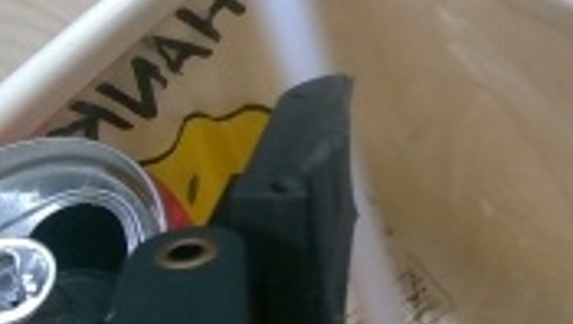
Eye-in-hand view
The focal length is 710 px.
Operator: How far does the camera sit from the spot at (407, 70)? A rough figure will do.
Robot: 19 cm.
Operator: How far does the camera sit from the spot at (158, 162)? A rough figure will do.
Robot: 18 cm.
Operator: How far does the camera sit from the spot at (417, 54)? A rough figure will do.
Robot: 19 cm.
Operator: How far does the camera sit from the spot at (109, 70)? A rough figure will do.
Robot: 16 cm.
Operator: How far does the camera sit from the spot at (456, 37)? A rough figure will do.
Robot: 17 cm.
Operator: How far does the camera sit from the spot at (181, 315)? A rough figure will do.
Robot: 6 cm.
